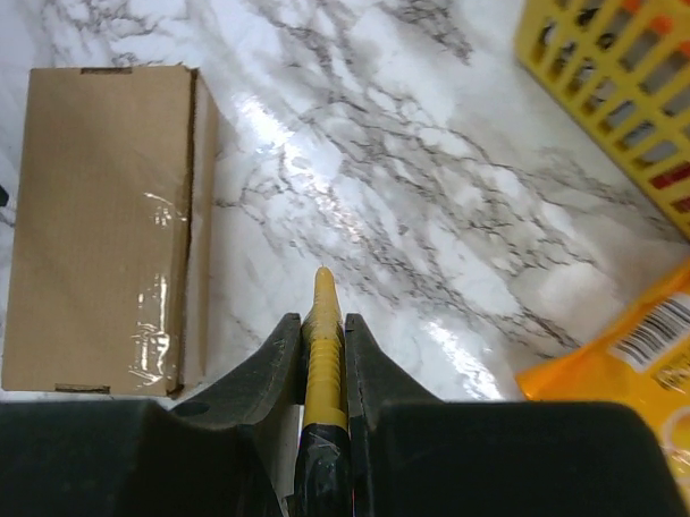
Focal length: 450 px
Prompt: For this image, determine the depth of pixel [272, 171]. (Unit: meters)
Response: 0.291 m

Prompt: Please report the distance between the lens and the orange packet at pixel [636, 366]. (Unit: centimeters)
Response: 21.2 cm

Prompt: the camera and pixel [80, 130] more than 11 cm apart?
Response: Yes

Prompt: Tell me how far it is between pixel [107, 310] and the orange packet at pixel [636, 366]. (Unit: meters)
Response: 0.268 m

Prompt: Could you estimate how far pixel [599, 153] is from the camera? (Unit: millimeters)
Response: 280 mm

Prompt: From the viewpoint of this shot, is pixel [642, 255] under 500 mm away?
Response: Yes

